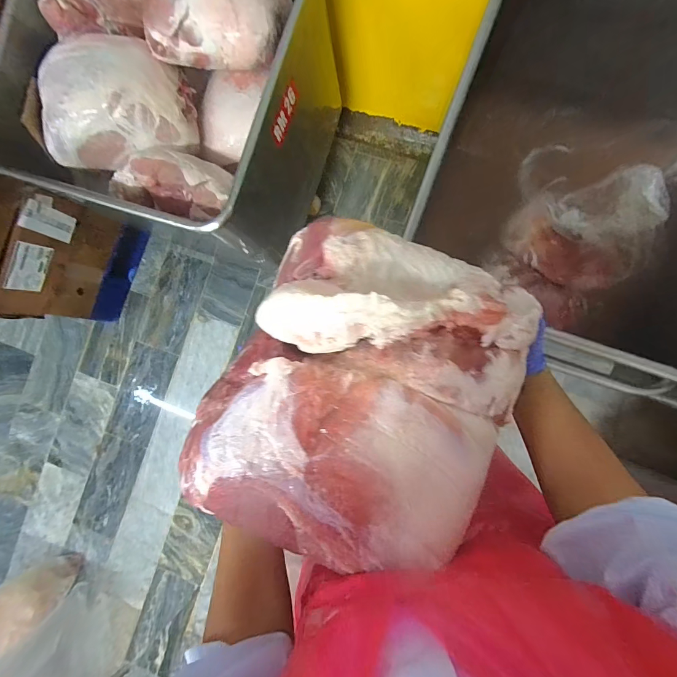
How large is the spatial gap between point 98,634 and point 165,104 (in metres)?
1.916

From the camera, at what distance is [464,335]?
351 mm

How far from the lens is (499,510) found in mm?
401

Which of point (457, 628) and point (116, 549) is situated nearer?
point (457, 628)

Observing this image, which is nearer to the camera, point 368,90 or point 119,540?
point 368,90

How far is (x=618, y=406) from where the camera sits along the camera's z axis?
1.169 metres

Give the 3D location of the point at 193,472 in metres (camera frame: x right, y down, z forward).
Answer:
(-0.133, 0.123, 0.314)

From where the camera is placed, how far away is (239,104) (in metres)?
0.822

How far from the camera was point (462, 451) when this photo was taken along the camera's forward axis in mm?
320

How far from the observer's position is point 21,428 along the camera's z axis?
4.869 ft

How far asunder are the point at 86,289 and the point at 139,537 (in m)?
1.039

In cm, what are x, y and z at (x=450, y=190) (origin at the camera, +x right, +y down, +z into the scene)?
(32.5, -43.1, 99.6)

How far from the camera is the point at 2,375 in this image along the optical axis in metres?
1.475

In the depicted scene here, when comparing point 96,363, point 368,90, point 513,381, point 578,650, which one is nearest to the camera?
point 578,650

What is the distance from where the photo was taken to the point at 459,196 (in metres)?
0.991

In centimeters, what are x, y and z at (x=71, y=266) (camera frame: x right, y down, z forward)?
(-87.7, -23.5, 112.8)

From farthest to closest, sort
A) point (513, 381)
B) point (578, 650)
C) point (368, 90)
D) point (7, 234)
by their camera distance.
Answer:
point (368, 90) → point (7, 234) → point (513, 381) → point (578, 650)

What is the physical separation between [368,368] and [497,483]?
288 millimetres

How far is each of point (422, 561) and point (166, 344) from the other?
140.1 cm

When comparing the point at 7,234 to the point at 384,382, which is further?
the point at 7,234

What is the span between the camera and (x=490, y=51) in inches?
29.66

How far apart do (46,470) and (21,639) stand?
58.8 cm

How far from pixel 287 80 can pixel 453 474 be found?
794mm
